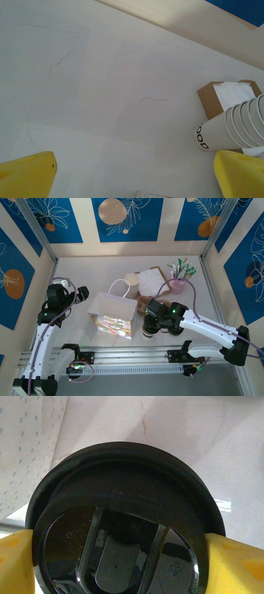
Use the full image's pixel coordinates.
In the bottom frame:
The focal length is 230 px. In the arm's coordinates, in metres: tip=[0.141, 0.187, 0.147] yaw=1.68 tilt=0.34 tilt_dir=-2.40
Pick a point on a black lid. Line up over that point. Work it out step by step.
Black lid: at (119, 515)
Where the gripper would land: (121, 545)
Offset right in the picture ≈ 0.001 m
Offset up in the picture ≈ 0.017 m
Picture right, in the arm's axes = (cos(yaw), sin(yaw)) = (cos(1.68), sin(1.68)) = (-0.109, 0.994)
Picture up, in the arm's axes = (-sin(yaw), cos(yaw)) = (-0.994, -0.109)
Move = offset right * picture right + offset up * picture up = 0.001 * (-0.109, 0.994) + 0.017 * (-0.994, -0.109) = (-0.017, -0.001) m
Target = tip + move = (0.141, 0.187) + (-0.017, -0.001) = (0.124, 0.186) m
Length of the move = sqrt((-0.017)^2 + (-0.001)^2) = 0.017 m
Already lined up (within 0.02 m)? 0.017 < 0.02, so yes
